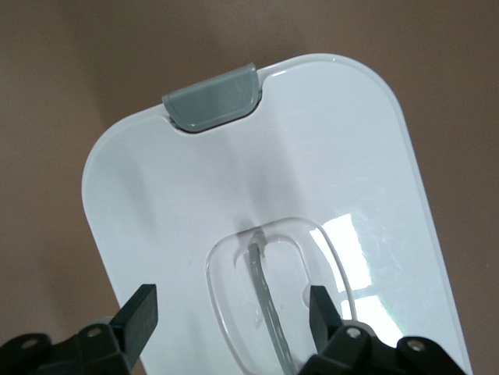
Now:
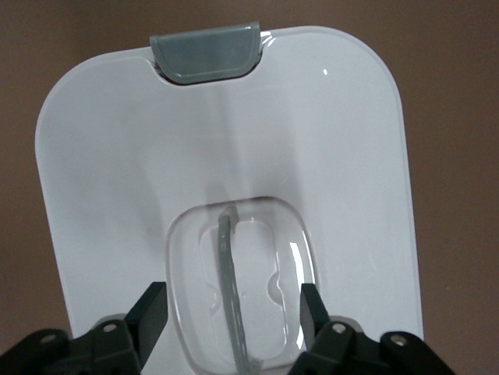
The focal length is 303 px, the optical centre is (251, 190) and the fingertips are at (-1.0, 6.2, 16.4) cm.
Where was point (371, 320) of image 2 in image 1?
[404, 316]
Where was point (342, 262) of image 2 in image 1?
[368, 265]
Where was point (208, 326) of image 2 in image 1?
[255, 339]
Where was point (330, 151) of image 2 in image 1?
[340, 168]
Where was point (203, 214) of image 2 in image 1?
[235, 241]
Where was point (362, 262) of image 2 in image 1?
[387, 263]
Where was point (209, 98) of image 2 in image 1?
[221, 139]
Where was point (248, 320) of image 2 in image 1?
[289, 330]
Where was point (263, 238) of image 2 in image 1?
[292, 254]
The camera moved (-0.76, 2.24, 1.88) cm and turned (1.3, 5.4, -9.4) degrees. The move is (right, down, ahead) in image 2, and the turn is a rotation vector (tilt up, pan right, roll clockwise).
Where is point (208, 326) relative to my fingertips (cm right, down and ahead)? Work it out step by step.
In image 1: (255, 339)
Lens distortion: small
Corrected for the turn = (255, 339) rotated by (-1.3, -5.4, 9.4) degrees = (201, 345)
Shift in y = 345 - 326 = 19 px
Pixels from centre = 345 - 190 = 155 px
Depth = (focal length × move down - pixels from centre × move ahead) / shift = (303 × 2.24 - 155 × 1.88) / 19 = (678.72 - 291.4) / 19 = 387.32 / 19 = 20.4 cm
Right of the camera = (x - centre x) × depth / focal length = (208 - 251) × 20.4 / 303 = -2.9 cm
Down from the camera = (y - centre y) × depth / focal length = (326 - 190) × 20.4 / 303 = 9.2 cm
Offset = (right, down, depth) - fingertips = (-2.9, 9.2, 20.4) - (-1.0, 6.2, 16.4) = (-1.9, 3.0, 4.0) cm
Is that point where the fingertips would close? no
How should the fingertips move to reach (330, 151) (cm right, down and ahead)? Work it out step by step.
In image 1: (340, 168)
Lens distortion: small
Corrected for the turn = (340, 168) rotated by (-1.3, -5.4, 9.4) degrees = (312, 187)
Shift in y = 187 - 151 = 36 px
Pixels from centre = 187 - 190 = -3 px
Depth = (focal length × move down - pixels from centre × move ahead) / shift = (303 × 2.24 - (-3) × 1.88) / 36 = (678.72 - (-5.64)) / 36 = 684.36 / 36 = 19.0 cm
Right of the camera = (x - centre x) × depth / focal length = (330 - 251) × 19.0 / 303 = 5.0 cm
Down from the camera = (y - centre y) × depth / focal length = (151 - 190) × 19.0 / 303 = -2.4 cm
Offset = (right, down, depth) - fingertips = (5.0, -2.4, 19.0) - (-1.0, 6.2, 16.4) = (6.0, -8.6, 2.6) cm
Is that point where the fingertips would close? no
